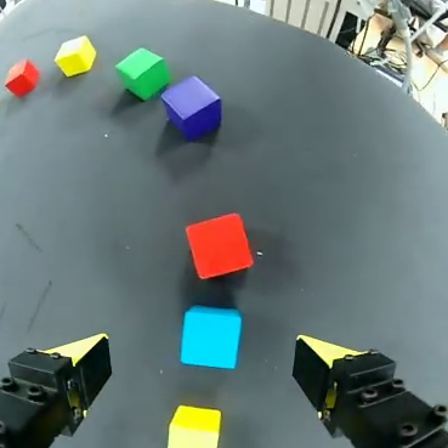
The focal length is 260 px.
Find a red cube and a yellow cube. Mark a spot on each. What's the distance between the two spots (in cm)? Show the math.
Red cube: at (221, 247), depth ≈ 13.5 cm
Yellow cube: at (194, 435), depth ≈ 12.3 cm
Gap across the image ≈ 11.5 cm
Depth gap = 13.5 − 12.3 = 1.2 cm
Straight-line distance = √(gap across the image² + depth gap²) = √(11.5² + 1.2²) = 11.6 cm
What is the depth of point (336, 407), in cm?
6.1
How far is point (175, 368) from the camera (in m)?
0.159
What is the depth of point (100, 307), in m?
0.170
